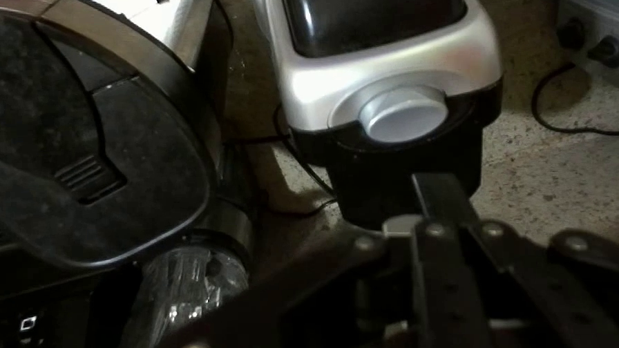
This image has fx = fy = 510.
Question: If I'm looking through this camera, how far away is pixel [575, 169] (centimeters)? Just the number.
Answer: 74.5

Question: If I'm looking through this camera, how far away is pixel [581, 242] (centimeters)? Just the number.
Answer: 11.6

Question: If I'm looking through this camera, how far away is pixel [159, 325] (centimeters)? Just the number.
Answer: 53.4

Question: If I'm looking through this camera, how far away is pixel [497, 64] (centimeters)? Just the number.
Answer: 23.0

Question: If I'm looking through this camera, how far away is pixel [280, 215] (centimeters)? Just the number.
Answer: 78.5

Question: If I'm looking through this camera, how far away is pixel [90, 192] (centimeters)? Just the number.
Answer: 35.5

